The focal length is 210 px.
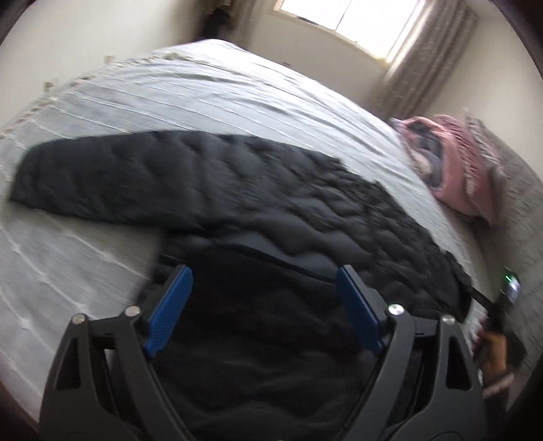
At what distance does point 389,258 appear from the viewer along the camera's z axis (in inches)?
12.07

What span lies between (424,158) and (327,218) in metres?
0.97

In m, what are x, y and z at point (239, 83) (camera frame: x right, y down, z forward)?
(-0.082, -0.444, 0.570)

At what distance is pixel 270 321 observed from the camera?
17.4 centimetres

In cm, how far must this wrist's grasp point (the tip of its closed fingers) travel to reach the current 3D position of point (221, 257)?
6.6

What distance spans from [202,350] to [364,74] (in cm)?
253.7

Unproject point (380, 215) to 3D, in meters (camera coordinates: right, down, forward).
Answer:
(0.230, -0.010, 0.371)

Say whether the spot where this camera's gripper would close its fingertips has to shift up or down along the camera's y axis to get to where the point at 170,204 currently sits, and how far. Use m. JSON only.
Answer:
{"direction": "up", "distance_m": 0.053}

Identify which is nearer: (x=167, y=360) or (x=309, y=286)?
(x=167, y=360)

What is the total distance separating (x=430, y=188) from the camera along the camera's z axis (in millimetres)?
746

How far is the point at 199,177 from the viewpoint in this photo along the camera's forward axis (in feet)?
0.81

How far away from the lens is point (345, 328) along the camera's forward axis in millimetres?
185

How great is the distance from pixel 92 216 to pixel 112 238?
40 mm

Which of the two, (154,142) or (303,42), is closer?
(154,142)

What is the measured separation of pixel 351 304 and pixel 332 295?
121mm

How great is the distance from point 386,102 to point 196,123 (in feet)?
7.18

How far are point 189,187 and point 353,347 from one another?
0.843 ft

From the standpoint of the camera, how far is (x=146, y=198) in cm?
20.7

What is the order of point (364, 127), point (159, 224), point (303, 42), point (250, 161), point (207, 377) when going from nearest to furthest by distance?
point (207, 377) < point (159, 224) < point (250, 161) < point (364, 127) < point (303, 42)

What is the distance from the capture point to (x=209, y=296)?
170 mm

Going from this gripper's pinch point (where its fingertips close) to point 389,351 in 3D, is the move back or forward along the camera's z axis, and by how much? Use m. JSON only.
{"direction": "back", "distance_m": 0.079}

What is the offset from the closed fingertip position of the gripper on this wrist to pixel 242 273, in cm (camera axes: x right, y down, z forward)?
(-2.0, 1.3, 5.5)

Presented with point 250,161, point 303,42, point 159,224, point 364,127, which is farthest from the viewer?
point 303,42

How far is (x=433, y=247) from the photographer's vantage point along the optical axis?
40.4 centimetres

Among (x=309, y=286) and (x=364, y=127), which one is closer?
(x=309, y=286)

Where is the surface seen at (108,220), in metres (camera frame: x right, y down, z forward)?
(-0.175, -0.001, 0.188)

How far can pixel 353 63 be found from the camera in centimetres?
160.9
